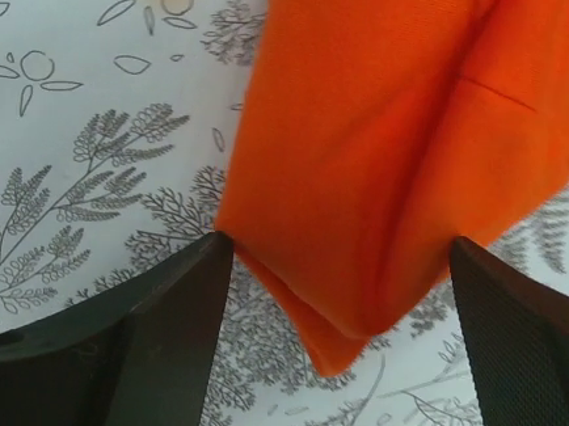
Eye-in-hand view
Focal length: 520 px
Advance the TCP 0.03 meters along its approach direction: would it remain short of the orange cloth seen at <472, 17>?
Yes
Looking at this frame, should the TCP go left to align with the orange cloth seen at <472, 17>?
No
